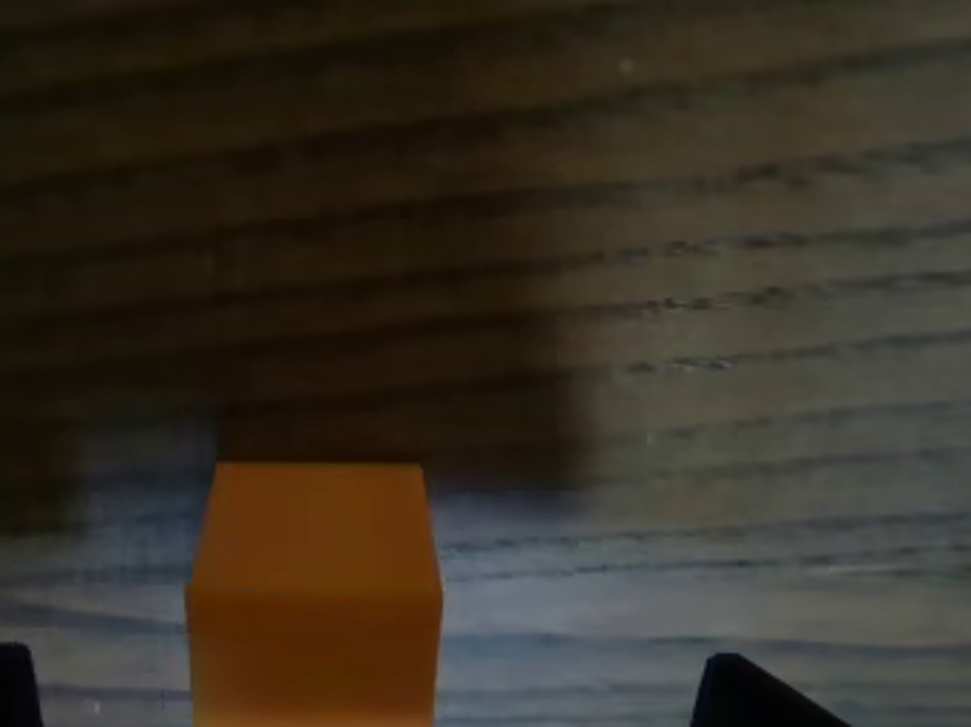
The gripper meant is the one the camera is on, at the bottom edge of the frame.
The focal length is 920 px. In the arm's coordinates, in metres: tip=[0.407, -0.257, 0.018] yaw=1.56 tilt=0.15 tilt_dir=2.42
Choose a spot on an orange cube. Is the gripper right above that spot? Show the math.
Orange cube: at (316, 626)
Spot straight below the gripper: (356, 709)
Gap right in the image ~ -0.004 m
Gap up in the image ~ 0.012 m
Image right, in the arm's axes = (cos(yaw), sin(yaw)) = (cos(1.56), sin(1.56)) = (0.011, 1.000)
Image up, in the arm's axes = (-sin(yaw), cos(yaw)) = (-1.000, 0.011)
Move = gap right * image right + gap up * image up = -0.004 * (0.011, 1.000) + 0.012 * (-1.000, 0.011) = (-0.012, -0.004) m
Goal = tip + move = (0.407, -0.257) + (-0.012, -0.004) = (0.395, -0.261) m
Distance to move = sqrt((-0.012)**2 + (-0.004)**2) = 0.013 m
Lined up (within 0.02 m)? 0.013 < 0.02, so yes
